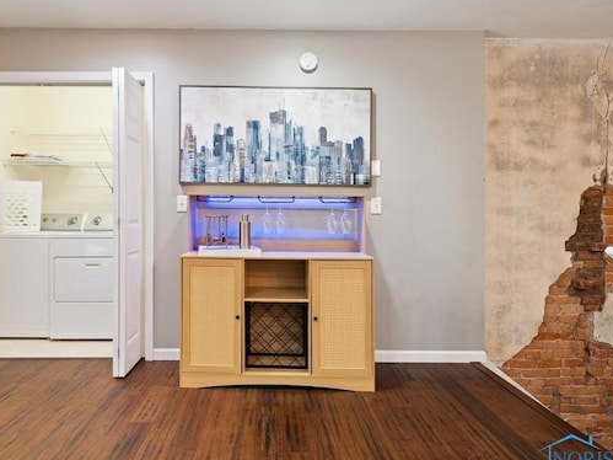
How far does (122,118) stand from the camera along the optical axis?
2551mm

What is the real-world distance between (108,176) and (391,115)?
283cm

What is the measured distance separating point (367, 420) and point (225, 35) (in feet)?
8.87

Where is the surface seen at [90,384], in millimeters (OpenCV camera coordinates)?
(-1353, 964, 2494)

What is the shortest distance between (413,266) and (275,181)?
1.19 metres

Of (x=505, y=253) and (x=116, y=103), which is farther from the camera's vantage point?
(x=505, y=253)

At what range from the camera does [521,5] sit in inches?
107

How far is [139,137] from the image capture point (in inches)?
113

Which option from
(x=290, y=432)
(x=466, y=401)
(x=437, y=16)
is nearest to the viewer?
(x=290, y=432)

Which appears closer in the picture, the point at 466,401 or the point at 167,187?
the point at 466,401

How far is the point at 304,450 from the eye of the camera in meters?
1.83

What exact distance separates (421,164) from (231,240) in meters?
1.50

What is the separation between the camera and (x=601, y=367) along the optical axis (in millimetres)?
3216

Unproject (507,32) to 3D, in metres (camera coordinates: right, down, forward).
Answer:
(1.46, -1.44, 3.07)

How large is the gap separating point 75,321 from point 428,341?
2877mm

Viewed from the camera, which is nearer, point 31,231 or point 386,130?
point 386,130

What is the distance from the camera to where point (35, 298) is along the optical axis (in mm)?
3382

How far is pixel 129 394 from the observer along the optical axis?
2.37 metres

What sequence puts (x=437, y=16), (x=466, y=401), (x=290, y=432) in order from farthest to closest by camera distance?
(x=437, y=16), (x=466, y=401), (x=290, y=432)

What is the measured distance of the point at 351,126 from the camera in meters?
2.98

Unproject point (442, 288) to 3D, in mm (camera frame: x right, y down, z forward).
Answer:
(998, 429, 3075)

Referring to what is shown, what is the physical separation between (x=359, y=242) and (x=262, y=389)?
1201 millimetres

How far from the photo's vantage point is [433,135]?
3065 millimetres
